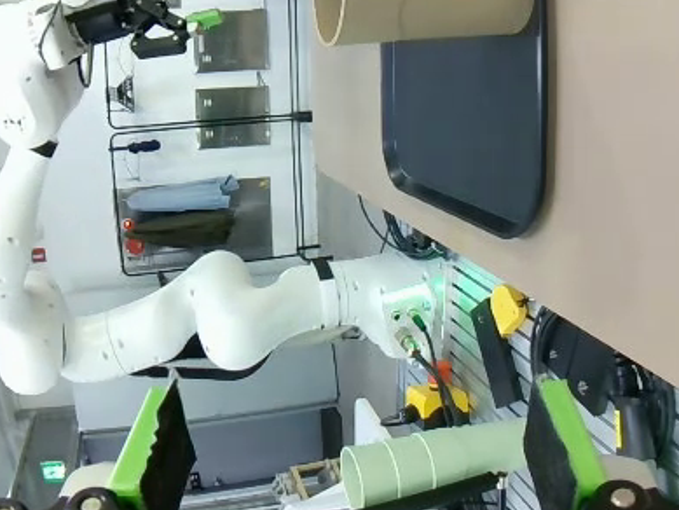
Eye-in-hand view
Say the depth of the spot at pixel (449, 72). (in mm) about 601 mm
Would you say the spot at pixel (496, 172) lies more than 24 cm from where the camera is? yes
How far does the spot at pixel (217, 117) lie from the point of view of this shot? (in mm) about 4124 mm
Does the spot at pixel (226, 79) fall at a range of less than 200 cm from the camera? no
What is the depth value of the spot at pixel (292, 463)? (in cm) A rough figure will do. about 498 cm
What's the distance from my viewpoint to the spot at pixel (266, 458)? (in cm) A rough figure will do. about 492 cm
